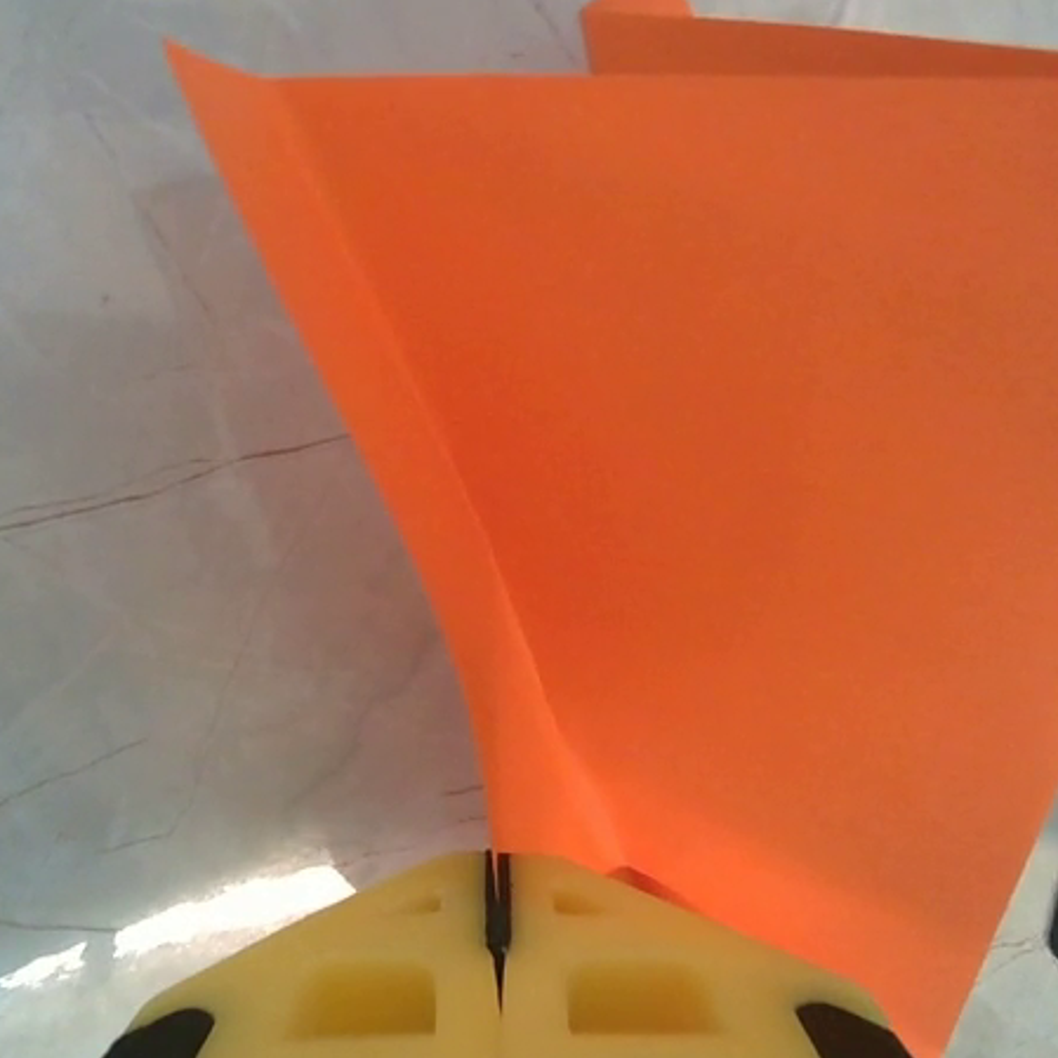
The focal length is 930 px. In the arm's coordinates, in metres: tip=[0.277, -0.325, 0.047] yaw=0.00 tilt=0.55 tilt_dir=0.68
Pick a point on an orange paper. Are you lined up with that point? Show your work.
Orange paper: pixel (781, 399)
Spot straight below the gripper: (403, 809)
Error right in the picture ~ 0.045 m
Error up in the picture ~ 0.052 m
Picture right, in the arm's axes = (cos(yaw), sin(yaw)) = (cos(0.00), sin(0.00)) = (1.000, 0.000)
Picture up, in the arm's axes = (-sin(yaw), cos(yaw)) = (0.000, 1.000)
Move = error right * picture right + error up * picture up = 0.045 * (1.000, 0.000) + 0.052 * (0.000, 1.000) = (0.045, 0.052) m
New position = tip + move = (0.277, -0.325) + (0.045, 0.052) = (0.322, -0.273) m
Distance to move = sqrt(0.045**2 + 0.052**2) = 0.069 m
Lined up (within 0.02 m)? 0.069 >= 0.02, so no
